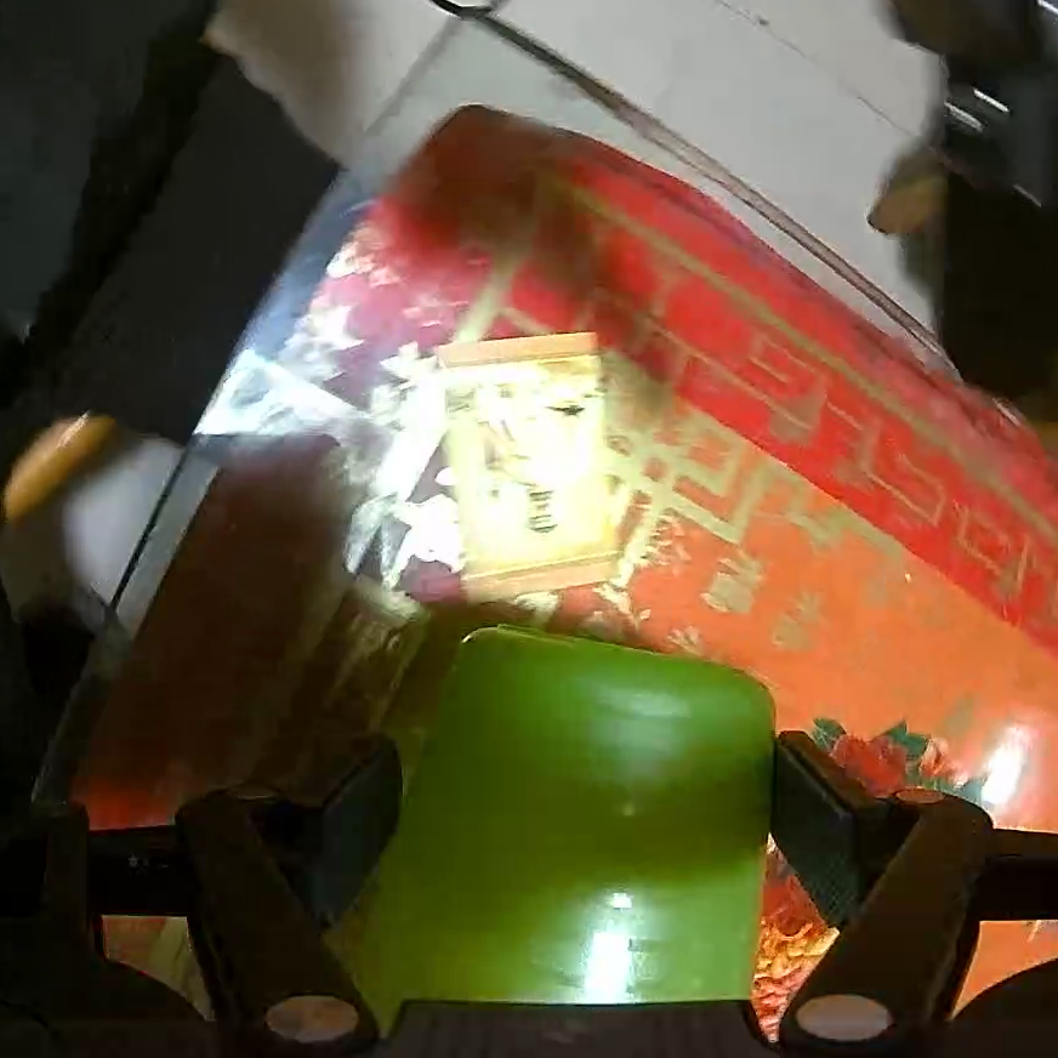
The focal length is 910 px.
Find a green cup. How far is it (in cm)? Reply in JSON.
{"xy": [584, 822], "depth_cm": 11.7}
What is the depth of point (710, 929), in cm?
11.7
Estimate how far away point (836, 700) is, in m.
0.195
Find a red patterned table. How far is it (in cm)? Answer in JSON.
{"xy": [899, 555], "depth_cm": 20.0}
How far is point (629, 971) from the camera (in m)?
0.112
